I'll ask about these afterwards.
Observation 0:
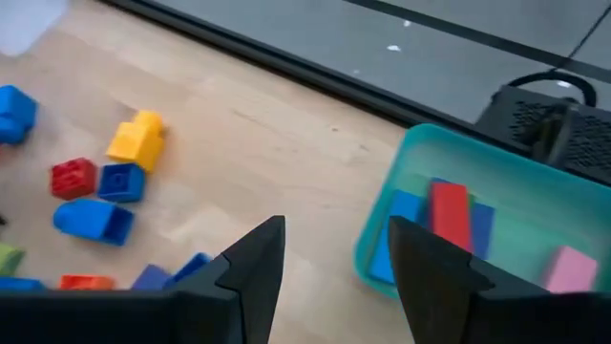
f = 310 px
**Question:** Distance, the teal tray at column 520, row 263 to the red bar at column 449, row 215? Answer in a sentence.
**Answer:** My estimate is 8.3 cm.

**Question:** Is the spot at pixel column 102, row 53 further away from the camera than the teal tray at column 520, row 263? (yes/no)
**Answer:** Yes

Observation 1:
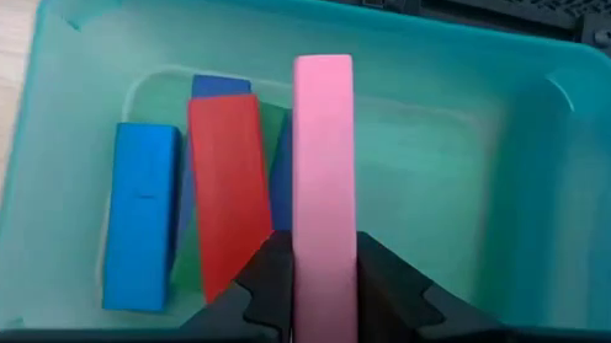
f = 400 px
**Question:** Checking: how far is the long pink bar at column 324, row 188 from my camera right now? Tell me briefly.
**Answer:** Depth: 9.0 cm.

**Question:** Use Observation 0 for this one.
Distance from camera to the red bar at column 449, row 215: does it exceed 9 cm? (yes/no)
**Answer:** Yes

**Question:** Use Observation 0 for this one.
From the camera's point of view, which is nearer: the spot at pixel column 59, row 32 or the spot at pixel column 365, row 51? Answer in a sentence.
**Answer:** I'd say the spot at pixel column 59, row 32.

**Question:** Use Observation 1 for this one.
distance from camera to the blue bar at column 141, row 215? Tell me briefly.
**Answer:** Roughly 15.6 cm.

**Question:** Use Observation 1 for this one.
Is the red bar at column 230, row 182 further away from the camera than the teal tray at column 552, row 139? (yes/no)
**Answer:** No

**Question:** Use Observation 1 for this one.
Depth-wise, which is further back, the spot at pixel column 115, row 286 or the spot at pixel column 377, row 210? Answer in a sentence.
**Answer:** The spot at pixel column 377, row 210 is further.

